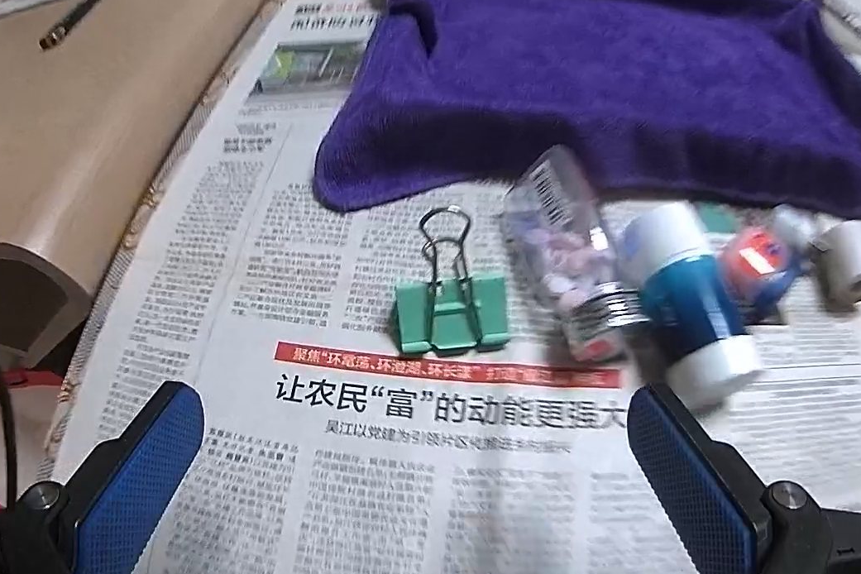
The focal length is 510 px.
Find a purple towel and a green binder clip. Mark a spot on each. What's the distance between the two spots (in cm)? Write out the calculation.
Purple towel: at (680, 83), depth ≈ 27.6 cm
Green binder clip: at (459, 314), depth ≈ 18.6 cm
Difference across the image ≈ 19.5 cm
Depth difference = 27.6 − 18.6 = 9.0 cm
Distance = √(difference across the image² + depth difference²) = √(19.5² + 9.0²) = 21.5 cm
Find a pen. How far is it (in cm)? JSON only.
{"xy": [87, 4], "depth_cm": 31.8}
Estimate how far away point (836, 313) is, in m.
0.180
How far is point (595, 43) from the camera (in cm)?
30.4
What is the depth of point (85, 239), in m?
0.207
